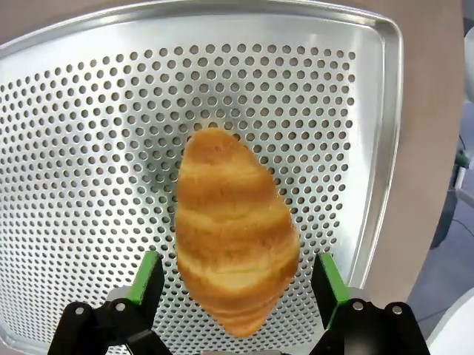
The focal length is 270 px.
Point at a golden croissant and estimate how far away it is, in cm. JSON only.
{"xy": [234, 229], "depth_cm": 12.0}
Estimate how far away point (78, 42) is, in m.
0.116
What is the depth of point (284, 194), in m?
0.164
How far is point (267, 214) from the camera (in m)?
0.125
